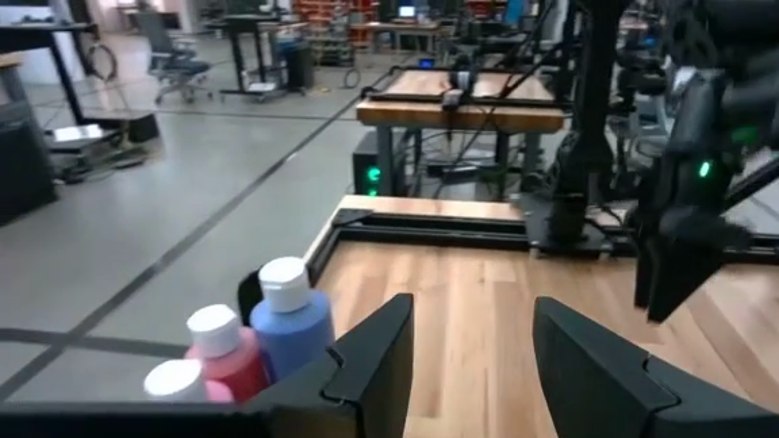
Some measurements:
keeping the gripper still, which horizontal direction in the frame should the white cap near (284, 279) go to line up with it?
=> right
Gripper needs clearance from the tall blue bottle. Right or left?
=> right
